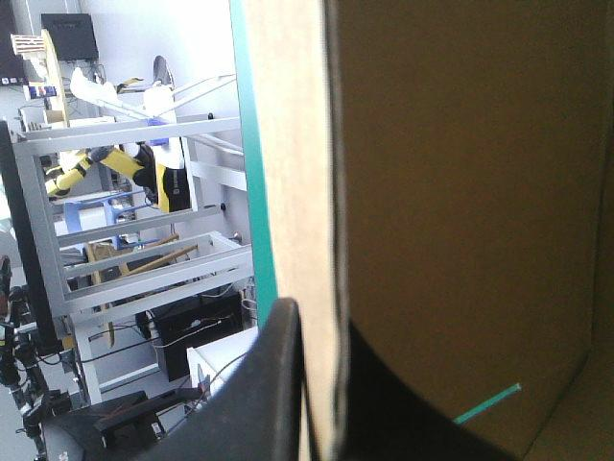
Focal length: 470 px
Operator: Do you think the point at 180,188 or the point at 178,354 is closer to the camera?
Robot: point at 178,354
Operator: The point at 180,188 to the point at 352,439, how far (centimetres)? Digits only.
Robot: 358
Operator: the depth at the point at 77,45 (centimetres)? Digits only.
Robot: 401
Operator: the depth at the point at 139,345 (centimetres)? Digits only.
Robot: 266
